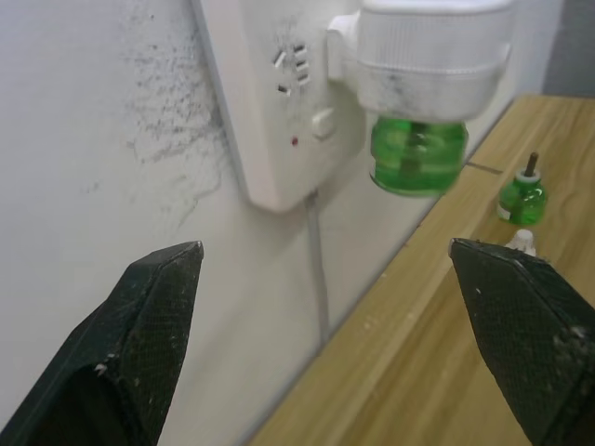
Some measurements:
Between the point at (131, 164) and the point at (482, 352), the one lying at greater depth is the point at (131, 164).
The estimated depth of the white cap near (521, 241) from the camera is 35.0 centimetres.
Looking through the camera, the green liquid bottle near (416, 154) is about 17.0 centimetres away.
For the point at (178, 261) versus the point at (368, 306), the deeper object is the point at (368, 306).
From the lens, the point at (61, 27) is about 11.3 centimetres away.
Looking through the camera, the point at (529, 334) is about 6.9 centimetres away.
